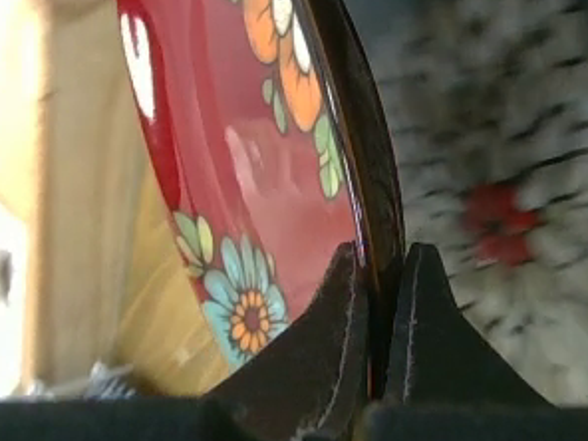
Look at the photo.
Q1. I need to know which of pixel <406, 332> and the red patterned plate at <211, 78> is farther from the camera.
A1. red patterned plate at <211, 78>

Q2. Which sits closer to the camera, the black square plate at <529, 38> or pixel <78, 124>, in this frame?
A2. black square plate at <529, 38>

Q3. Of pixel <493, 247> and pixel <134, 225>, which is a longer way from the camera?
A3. pixel <134, 225>

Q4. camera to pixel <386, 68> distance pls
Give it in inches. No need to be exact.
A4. 9

